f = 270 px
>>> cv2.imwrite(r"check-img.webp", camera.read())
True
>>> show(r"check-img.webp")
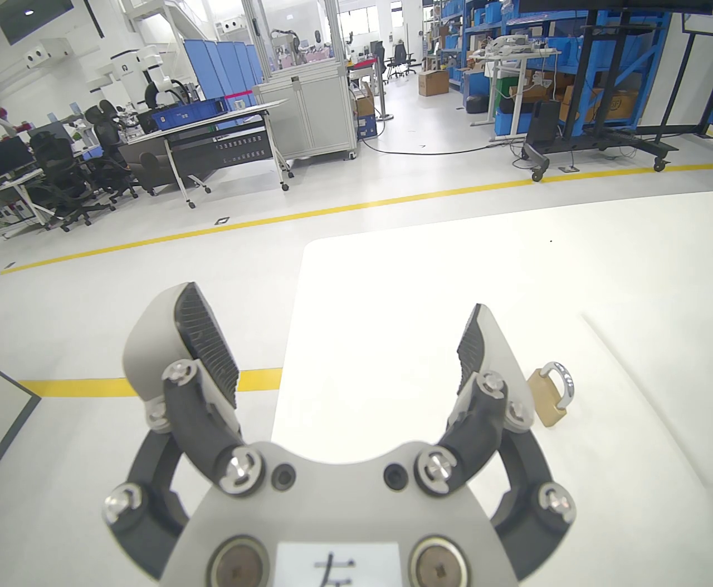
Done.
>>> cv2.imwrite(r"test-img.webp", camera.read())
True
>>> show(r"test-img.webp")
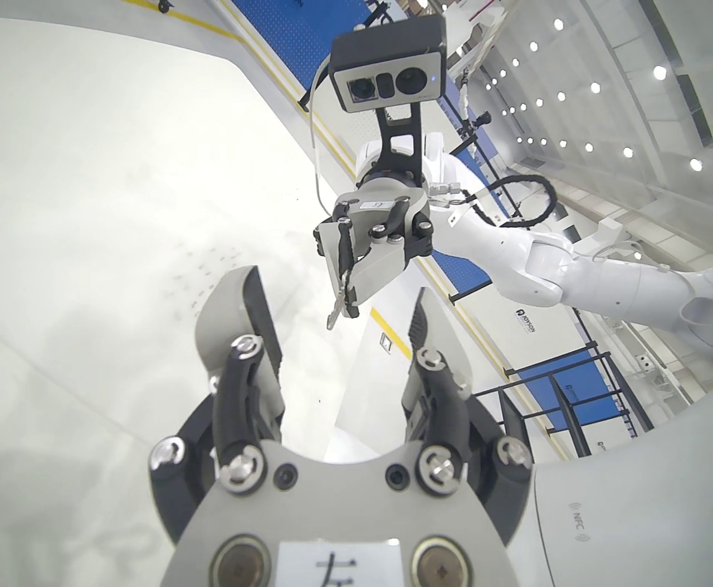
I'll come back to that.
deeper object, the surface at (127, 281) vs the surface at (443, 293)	The surface at (443, 293).
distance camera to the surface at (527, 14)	4.6 m.
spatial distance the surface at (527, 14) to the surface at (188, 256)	7.8 m.
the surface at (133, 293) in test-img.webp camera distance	0.2 m.
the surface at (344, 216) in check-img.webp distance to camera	2.1 m.
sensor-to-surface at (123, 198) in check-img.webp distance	3.7 m.
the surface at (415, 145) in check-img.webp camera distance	2.9 m.
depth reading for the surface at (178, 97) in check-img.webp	2.8 m.
